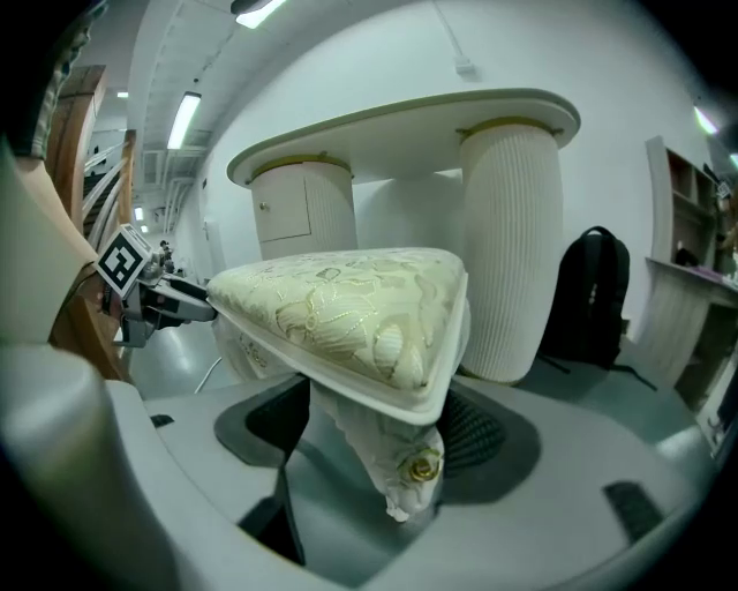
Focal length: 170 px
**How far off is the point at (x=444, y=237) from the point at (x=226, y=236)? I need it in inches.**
Roughly 63.1in in a straight line.

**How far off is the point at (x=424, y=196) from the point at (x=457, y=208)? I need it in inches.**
Roughly 5.6in in a straight line.

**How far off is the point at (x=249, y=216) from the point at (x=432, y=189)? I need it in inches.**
Roughly 44.5in in a straight line.

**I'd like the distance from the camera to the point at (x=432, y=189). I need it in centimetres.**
64.4cm from the camera.

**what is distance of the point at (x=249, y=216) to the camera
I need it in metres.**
Looks like 0.973m.

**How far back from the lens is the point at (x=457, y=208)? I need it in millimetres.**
Somewhere near 629mm.

